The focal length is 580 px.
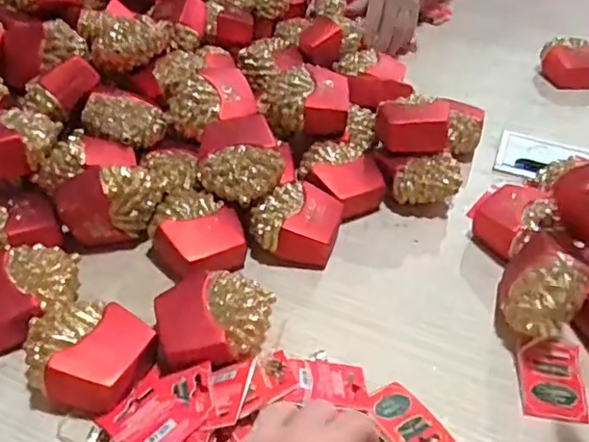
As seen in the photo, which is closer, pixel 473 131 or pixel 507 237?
pixel 507 237

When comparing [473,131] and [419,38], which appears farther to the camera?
[419,38]

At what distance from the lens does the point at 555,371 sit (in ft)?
1.40

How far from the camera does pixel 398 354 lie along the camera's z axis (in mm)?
440

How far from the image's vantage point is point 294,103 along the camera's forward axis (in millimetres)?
562

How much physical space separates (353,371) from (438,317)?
0.318ft

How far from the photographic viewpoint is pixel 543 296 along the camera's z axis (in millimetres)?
416

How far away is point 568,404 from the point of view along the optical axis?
40.9 centimetres

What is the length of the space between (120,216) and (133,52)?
18.3cm

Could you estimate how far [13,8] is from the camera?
2.105ft

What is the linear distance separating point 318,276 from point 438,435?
164mm

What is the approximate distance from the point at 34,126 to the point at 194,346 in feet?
0.82

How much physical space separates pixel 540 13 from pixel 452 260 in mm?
617

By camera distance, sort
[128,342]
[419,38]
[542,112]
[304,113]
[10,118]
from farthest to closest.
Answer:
1. [419,38]
2. [542,112]
3. [304,113]
4. [10,118]
5. [128,342]

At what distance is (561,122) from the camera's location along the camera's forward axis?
0.68 m

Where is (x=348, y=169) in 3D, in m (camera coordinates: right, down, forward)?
(0.052, -0.048, 0.547)

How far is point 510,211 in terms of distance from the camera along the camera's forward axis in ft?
1.67

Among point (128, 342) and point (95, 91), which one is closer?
point (128, 342)

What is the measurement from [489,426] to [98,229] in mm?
344

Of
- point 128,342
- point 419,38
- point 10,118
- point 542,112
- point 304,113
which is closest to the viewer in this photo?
point 128,342

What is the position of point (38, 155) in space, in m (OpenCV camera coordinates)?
(-0.221, -0.056, 0.498)

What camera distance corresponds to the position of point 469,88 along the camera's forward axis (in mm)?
744

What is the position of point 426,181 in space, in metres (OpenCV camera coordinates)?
(0.124, -0.037, 0.540)
